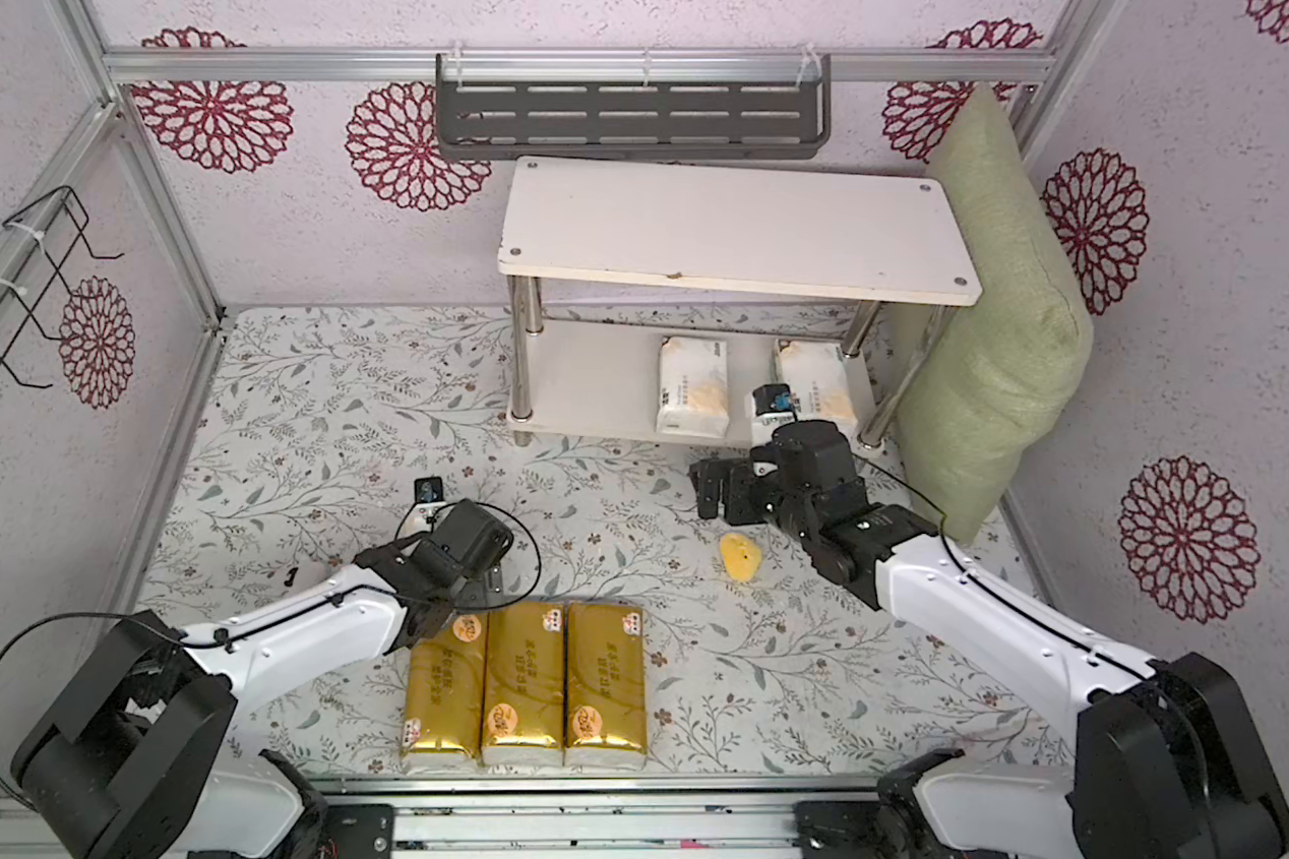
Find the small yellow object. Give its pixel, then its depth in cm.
(741, 557), 93.4 cm
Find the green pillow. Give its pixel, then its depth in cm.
(988, 375), 77.5 cm
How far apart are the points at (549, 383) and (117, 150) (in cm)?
66.3
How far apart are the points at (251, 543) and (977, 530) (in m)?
0.930
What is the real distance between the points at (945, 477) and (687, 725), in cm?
42.1
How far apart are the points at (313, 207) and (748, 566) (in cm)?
79.6
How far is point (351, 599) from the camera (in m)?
0.579
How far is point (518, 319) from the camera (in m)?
0.875
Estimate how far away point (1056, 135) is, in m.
0.997
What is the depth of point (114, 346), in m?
1.018
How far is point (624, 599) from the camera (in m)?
0.925
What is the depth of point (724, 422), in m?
0.959
